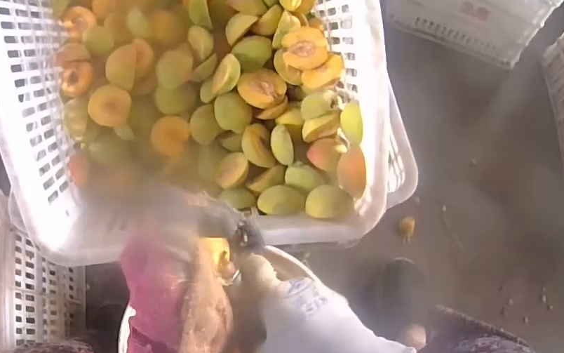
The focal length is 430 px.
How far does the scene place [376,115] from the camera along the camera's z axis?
0.40m

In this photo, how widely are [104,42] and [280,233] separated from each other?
0.31 meters

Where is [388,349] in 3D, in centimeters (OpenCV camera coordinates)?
(7.3, 10.6, 25.7)

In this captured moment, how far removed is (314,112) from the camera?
451 millimetres

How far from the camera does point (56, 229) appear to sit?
0.40 m

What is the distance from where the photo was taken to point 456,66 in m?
0.96

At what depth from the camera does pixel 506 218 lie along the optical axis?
2.713ft

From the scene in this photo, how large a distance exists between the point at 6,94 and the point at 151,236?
0.23 meters

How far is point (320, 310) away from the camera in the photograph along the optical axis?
272mm

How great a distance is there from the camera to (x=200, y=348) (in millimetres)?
249

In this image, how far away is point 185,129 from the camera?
0.50 m

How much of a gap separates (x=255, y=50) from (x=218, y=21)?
7.1 centimetres

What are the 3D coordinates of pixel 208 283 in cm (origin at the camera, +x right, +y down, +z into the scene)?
(-4.6, 6.7, 26.1)

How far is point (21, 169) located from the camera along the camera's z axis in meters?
0.36

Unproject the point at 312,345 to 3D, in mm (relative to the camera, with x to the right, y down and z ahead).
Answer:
(21, 102, 253)
